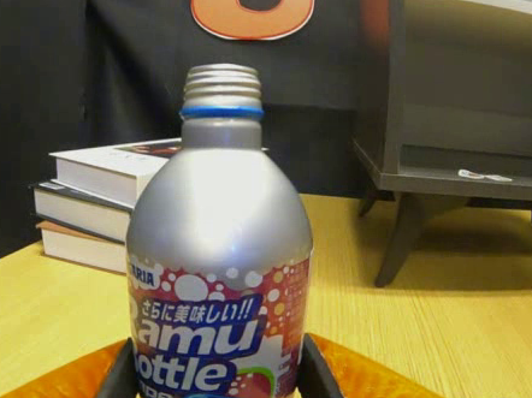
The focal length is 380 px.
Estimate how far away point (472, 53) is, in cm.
47.2
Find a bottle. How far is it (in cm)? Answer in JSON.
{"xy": [218, 238], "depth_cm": 9.4}
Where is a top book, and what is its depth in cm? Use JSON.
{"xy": [112, 172], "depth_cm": 36.5}
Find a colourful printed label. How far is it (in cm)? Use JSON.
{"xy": [213, 319], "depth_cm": 9.2}
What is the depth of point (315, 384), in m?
0.105
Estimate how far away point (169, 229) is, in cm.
9.7
